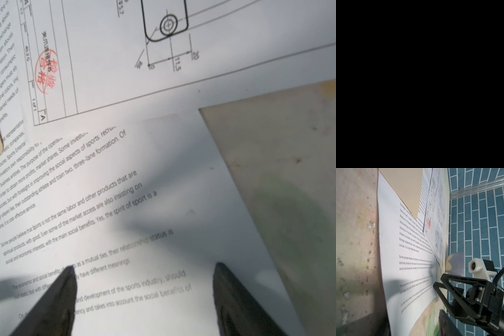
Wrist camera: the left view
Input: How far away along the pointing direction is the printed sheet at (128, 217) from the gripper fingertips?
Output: 25 mm
